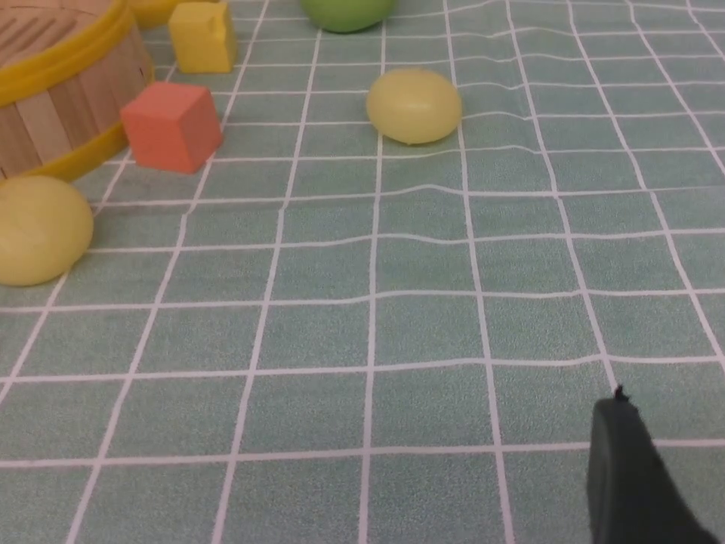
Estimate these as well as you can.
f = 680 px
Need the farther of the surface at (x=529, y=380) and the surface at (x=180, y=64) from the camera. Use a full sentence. Given the surface at (x=529, y=380) and the surface at (x=180, y=64), the farther one from the lens is the surface at (x=180, y=64).
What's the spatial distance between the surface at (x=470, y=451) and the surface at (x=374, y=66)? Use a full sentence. A string stretched from the surface at (x=470, y=451) to the surface at (x=374, y=66) would measure 12.5 inches.
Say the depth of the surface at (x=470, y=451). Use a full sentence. In camera coordinates, the surface at (x=470, y=451) has a depth of 9.2 inches.
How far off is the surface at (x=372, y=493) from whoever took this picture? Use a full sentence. From the lens, the surface at (x=372, y=493) is about 9.2 inches away.
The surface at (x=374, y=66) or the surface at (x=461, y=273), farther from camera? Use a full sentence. Of the surface at (x=374, y=66) and the surface at (x=461, y=273), the more distant from the viewpoint is the surface at (x=374, y=66).
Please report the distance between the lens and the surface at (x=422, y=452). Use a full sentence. The surface at (x=422, y=452) lies at roughly 9.3 inches from the camera.
